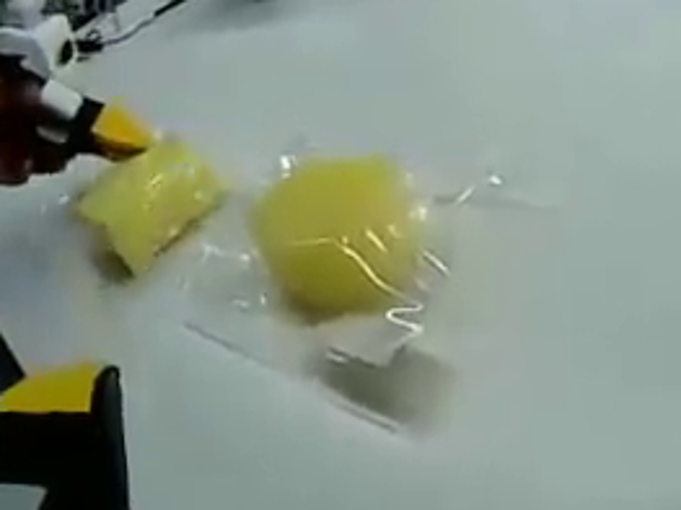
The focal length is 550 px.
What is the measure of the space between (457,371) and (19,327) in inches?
12.39

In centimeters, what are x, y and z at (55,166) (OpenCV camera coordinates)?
(-24.3, -5.9, 41.3)

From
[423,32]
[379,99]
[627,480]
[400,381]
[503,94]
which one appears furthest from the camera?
[423,32]

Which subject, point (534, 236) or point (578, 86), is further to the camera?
point (578, 86)

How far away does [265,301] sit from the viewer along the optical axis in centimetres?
28.2

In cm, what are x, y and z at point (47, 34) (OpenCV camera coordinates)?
(-25.5, -16.4, 38.5)

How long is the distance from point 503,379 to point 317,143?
0.239m

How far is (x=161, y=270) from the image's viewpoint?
1.110 feet

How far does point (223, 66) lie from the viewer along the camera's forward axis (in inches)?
24.31

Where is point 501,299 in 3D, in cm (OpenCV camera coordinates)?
(6.7, 2.0, 22.5)

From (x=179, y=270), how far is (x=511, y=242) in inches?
7.82

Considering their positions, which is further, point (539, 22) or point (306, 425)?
point (539, 22)

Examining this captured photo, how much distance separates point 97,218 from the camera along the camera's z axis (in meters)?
0.354

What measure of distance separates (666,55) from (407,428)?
0.982 feet

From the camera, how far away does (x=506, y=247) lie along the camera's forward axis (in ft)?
0.805

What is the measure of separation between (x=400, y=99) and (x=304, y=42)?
0.235 metres

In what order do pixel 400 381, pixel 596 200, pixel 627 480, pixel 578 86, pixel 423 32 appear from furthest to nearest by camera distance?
pixel 423 32 > pixel 578 86 > pixel 596 200 > pixel 400 381 > pixel 627 480

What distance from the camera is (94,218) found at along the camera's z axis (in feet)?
1.171

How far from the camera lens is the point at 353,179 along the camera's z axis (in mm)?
254

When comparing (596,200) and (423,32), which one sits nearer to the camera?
(596,200)

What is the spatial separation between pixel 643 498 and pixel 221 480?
15.7 cm

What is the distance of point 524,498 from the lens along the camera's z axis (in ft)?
0.528

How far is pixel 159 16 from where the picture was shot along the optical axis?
109.6 cm
